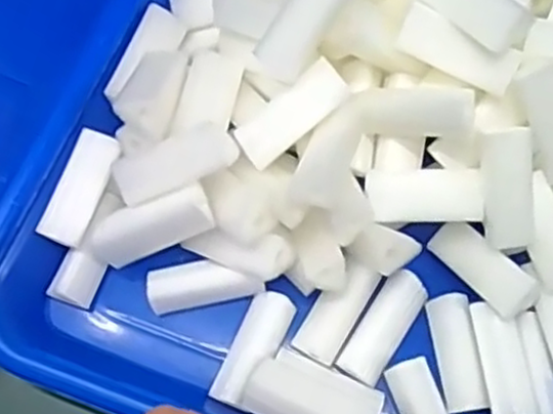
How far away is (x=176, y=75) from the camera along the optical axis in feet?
0.967

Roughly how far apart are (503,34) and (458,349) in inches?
4.74

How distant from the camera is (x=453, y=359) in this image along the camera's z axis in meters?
0.283

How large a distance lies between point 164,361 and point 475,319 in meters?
0.124

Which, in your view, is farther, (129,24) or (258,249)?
(129,24)

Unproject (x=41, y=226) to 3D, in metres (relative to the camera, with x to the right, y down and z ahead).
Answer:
(-0.090, 0.008, 0.285)

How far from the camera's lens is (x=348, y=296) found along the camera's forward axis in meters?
0.285

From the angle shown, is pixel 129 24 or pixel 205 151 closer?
pixel 205 151

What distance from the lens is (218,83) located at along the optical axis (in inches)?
11.79

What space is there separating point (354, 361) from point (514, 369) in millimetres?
62

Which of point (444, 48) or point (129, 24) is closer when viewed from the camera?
point (444, 48)

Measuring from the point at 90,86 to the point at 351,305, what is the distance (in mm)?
136

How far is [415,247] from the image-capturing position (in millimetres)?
268

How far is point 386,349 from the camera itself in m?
0.288

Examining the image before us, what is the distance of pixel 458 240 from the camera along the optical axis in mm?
292

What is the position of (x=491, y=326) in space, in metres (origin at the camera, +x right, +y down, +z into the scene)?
(0.084, 0.047, 0.280)

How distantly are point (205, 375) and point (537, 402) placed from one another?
5.06 inches

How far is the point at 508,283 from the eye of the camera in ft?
0.908

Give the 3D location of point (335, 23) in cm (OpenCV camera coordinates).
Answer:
(2.2, -6.7, 26.7)

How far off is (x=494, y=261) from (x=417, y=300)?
35 mm

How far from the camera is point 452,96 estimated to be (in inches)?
10.54
